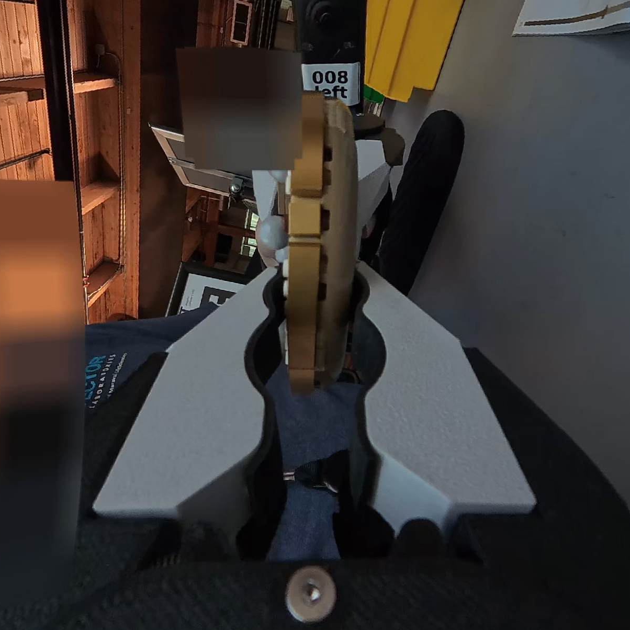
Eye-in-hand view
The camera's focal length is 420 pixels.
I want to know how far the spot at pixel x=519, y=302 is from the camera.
8.3 in
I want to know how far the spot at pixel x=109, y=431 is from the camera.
3.0 in
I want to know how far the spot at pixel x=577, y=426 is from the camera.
6.1 in
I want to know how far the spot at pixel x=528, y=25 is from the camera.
10.3 in
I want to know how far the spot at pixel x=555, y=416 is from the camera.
6.7 in
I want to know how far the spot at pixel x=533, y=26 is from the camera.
10.0 in
